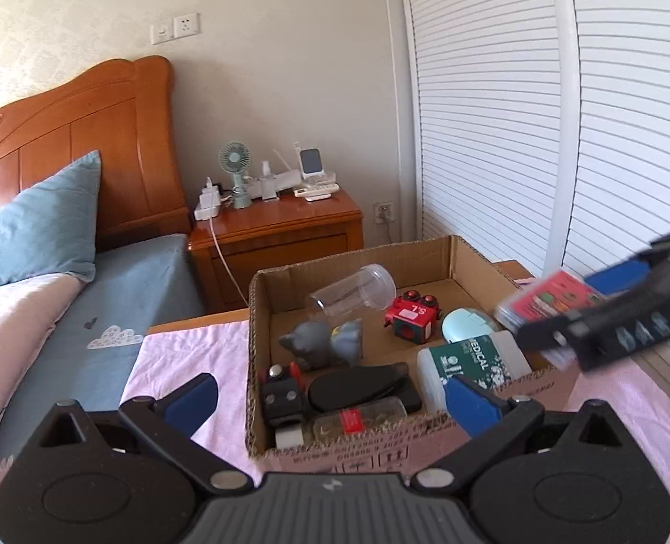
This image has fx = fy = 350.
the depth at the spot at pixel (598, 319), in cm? 11.3 centimeters, roughly.
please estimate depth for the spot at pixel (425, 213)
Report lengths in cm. 130.6 centimeters.
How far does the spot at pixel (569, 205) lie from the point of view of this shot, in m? Roughly 0.543 meters.
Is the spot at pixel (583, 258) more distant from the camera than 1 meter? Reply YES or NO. NO
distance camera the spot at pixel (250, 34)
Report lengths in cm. 97.2 centimeters.
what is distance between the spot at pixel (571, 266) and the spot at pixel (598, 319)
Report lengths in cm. approx 58.0 centimeters
